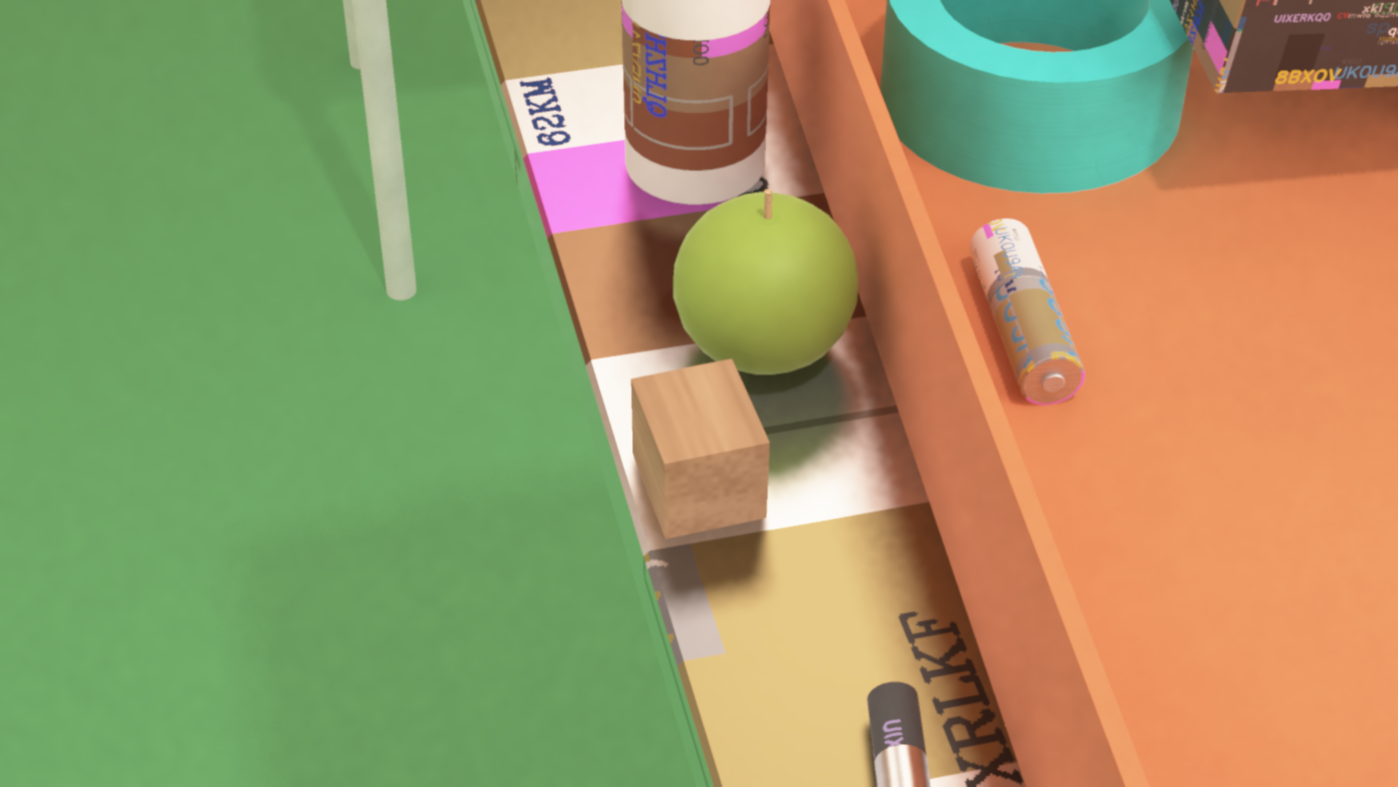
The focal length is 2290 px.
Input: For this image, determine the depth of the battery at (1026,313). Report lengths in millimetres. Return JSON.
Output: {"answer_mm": 735}
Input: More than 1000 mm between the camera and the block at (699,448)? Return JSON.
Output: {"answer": false}
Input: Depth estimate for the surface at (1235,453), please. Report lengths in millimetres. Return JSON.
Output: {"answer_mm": 717}
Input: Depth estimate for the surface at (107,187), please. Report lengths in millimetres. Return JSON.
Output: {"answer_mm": 2277}
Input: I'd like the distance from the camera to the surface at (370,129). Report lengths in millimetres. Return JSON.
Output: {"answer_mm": 2023}
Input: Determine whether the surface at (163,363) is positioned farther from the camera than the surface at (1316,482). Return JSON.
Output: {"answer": true}
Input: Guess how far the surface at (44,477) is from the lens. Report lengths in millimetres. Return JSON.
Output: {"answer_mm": 1981}
